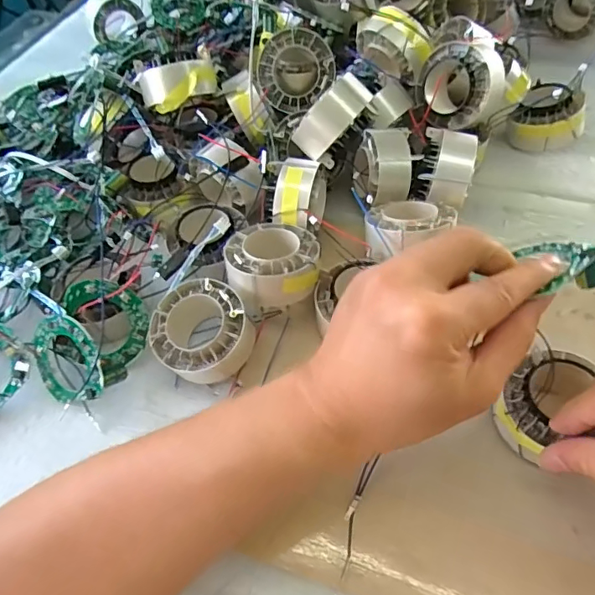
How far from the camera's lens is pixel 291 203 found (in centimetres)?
37.7

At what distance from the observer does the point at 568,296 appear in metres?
0.379

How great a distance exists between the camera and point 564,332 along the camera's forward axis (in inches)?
13.99

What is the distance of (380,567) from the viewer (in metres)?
0.281

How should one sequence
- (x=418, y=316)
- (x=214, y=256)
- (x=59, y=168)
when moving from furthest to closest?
(x=59, y=168), (x=214, y=256), (x=418, y=316)

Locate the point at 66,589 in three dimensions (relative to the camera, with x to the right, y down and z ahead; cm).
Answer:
(-10.1, 12.8, 22.4)

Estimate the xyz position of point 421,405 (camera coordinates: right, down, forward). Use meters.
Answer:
(0.056, 0.049, 0.231)

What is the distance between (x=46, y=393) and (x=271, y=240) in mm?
190

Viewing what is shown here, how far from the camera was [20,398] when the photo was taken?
0.355m

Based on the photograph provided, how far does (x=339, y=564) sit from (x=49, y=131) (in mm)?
445

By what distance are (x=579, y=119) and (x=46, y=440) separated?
50.8 centimetres

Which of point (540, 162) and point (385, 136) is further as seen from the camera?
point (540, 162)

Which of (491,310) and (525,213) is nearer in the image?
(491,310)

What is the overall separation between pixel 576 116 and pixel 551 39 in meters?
0.197

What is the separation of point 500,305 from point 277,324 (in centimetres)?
17.3

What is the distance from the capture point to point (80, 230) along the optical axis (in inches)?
16.96

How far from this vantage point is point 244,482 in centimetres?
24.5

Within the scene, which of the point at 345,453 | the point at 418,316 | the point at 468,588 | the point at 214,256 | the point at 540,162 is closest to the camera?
the point at 418,316

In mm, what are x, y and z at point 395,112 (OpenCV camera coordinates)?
(83, -156, 432)

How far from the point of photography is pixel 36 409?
353 millimetres

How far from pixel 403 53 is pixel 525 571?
0.377 m

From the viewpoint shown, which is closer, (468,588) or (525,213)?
(468,588)

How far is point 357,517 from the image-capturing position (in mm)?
297
